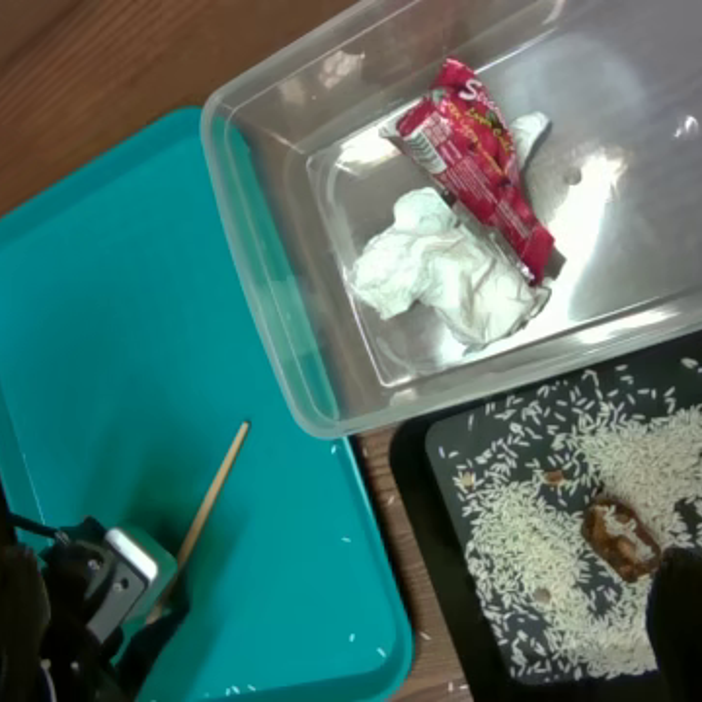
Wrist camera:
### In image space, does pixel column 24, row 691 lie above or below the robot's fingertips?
In the photo, pixel column 24, row 691 is below the robot's fingertips.

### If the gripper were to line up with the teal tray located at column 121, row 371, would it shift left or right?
I'm going with left.

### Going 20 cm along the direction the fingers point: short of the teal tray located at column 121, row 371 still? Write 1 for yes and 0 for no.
1

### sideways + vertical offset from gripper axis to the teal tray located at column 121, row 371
It's 16.9 cm to the left and 14.2 cm down in the gripper's frame.

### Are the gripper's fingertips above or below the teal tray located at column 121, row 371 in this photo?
The gripper's fingertips appear below the teal tray located at column 121, row 371 in the photo.

